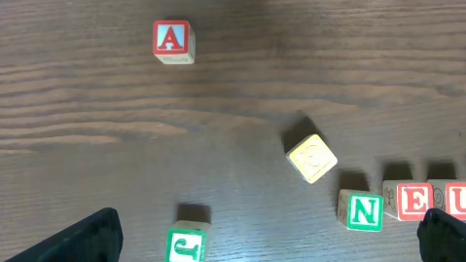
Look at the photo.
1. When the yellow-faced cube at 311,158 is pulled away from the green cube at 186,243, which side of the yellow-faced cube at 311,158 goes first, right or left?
right
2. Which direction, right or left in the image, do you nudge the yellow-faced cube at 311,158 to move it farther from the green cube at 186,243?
right
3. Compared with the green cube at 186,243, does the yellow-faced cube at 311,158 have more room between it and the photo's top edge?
no
